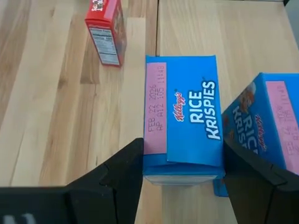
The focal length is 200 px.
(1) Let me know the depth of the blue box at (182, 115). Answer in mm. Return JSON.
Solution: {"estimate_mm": 105}
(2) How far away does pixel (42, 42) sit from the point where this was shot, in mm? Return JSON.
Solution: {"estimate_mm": 460}
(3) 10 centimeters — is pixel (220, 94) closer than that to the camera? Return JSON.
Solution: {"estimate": false}
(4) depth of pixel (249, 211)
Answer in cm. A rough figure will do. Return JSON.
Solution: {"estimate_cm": 7}
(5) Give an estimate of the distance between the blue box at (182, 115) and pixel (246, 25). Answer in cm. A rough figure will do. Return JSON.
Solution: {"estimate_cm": 26}
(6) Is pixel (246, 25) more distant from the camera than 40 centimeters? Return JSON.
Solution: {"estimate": false}
